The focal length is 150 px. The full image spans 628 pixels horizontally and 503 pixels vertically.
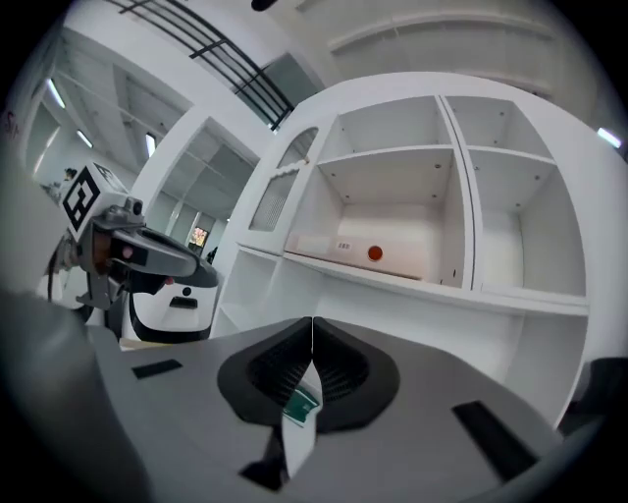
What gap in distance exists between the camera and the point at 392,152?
300 mm

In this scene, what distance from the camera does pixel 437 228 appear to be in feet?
1.278

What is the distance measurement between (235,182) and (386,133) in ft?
8.585

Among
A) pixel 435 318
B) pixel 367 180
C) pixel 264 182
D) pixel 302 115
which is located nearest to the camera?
pixel 435 318

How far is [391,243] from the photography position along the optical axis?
9.17 inches

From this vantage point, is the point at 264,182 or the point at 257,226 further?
the point at 264,182

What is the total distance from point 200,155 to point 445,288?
9.323ft

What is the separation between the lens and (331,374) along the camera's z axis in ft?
0.274

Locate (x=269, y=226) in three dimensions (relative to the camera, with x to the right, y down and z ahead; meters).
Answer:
(-0.145, -0.073, 0.455)

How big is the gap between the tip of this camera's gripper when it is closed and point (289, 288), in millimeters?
318

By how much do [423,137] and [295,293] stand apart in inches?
29.85

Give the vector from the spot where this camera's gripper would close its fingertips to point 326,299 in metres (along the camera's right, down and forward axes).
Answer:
(0.047, 0.130, 0.425)

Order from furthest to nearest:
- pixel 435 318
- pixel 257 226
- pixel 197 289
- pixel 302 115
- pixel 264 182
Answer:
pixel 302 115 > pixel 197 289 > pixel 264 182 > pixel 257 226 > pixel 435 318

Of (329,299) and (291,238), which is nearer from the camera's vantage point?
(291,238)

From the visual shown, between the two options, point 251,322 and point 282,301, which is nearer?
point 282,301

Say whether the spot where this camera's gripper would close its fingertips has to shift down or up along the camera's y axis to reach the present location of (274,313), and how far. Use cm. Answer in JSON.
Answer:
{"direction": "down", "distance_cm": 12.2}

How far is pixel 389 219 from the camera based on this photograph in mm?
488

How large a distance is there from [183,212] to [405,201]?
259.12 inches

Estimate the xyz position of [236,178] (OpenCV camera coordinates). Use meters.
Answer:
(-1.335, -1.212, 2.221)

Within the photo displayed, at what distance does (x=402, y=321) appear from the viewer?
1.223ft

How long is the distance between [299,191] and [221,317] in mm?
546

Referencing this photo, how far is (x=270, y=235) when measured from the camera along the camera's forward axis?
1.382ft

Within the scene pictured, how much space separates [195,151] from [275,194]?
7.589 ft

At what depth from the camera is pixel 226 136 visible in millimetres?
1247

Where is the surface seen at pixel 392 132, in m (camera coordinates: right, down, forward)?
(0.316, -0.478, 0.471)

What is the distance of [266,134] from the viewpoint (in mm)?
1521

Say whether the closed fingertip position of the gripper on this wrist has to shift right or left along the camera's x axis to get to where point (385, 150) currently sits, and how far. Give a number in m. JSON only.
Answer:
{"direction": "right", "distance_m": 0.180}
